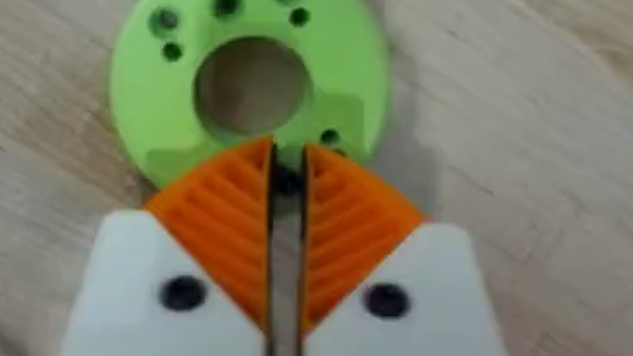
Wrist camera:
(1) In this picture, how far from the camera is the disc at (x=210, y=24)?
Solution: 0.184m
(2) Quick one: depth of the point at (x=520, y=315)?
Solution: 0.264m
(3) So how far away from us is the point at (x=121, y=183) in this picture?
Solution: 0.217m
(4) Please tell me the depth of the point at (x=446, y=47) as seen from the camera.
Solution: 0.218m
